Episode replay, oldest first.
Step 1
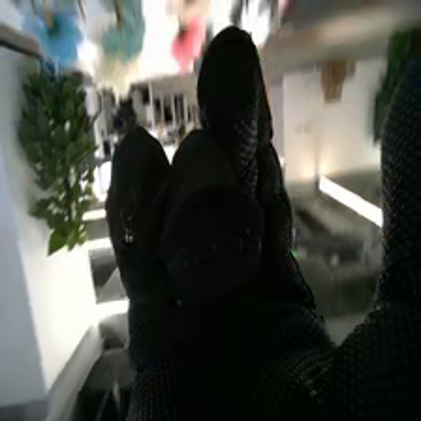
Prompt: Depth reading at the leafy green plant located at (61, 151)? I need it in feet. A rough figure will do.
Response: around 7 feet

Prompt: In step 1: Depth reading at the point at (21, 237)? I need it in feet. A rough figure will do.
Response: around 7 feet

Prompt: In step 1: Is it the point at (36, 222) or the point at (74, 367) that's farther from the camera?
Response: the point at (74, 367)

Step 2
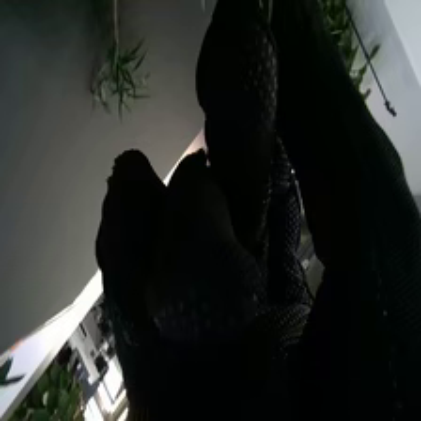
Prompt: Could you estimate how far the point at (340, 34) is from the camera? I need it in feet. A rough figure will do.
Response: around 7 feet

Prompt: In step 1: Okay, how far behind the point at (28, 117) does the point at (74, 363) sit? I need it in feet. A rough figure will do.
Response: around 2 feet

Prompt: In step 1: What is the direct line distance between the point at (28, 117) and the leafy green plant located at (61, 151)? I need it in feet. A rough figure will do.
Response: around 1 foot

